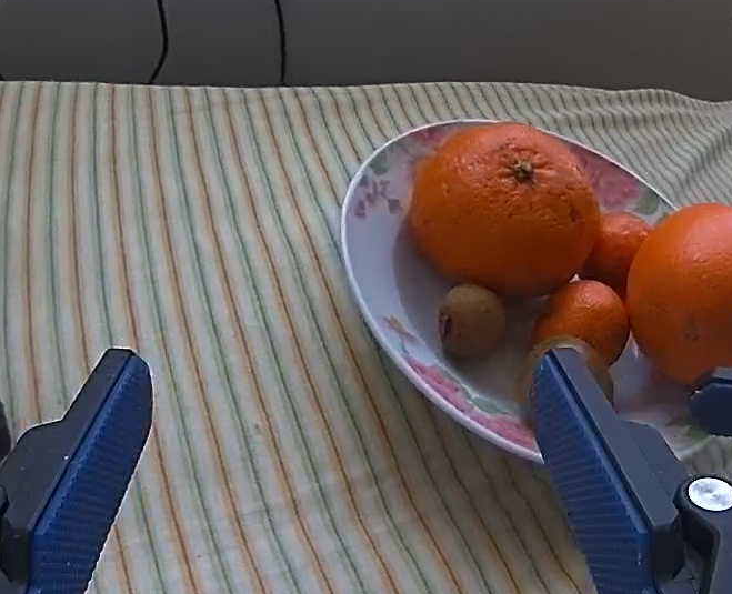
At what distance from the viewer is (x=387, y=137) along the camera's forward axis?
1.118 ft

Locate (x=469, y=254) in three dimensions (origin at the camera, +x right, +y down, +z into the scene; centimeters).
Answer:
(3.7, -1.5, 24.5)

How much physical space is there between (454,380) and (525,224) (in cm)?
6.1

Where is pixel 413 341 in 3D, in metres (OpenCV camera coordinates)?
(0.016, 0.015, 0.232)

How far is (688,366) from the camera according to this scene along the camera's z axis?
0.22 metres

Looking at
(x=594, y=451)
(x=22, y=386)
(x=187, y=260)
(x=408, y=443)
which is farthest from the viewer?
(x=187, y=260)

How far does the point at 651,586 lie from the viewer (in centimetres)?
7.2

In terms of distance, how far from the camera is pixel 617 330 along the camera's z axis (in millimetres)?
238

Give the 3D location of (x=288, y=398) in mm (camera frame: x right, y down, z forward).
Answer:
(-27, 35, 234)

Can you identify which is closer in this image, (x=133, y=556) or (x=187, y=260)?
(x=133, y=556)

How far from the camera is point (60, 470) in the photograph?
0.275ft

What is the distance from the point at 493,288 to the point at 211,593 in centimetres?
14.5

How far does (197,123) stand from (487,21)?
1.124ft

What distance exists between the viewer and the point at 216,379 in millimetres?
232

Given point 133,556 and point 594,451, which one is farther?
point 133,556

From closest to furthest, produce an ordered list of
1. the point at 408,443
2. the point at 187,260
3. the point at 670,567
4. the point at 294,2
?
the point at 670,567 < the point at 408,443 < the point at 187,260 < the point at 294,2

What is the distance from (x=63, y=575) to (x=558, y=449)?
0.08m

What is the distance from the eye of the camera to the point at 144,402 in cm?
11.8

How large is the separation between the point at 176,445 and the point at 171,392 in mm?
21

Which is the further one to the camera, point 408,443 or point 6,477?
point 408,443

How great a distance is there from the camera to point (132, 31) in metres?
0.44

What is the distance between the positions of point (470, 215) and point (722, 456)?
0.15 metres

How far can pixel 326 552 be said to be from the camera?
0.20 m
